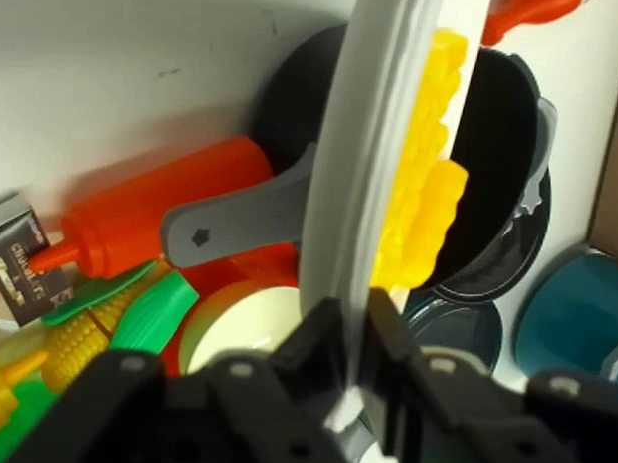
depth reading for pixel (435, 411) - 4.6 inches
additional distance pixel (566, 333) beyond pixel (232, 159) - 8.7 inches
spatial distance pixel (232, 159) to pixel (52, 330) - 4.4 inches
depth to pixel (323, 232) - 6.5 inches
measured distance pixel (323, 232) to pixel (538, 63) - 14.0 inches
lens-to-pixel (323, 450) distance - 3.8 inches
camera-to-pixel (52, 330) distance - 12.6 inches
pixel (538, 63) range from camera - 18.8 inches
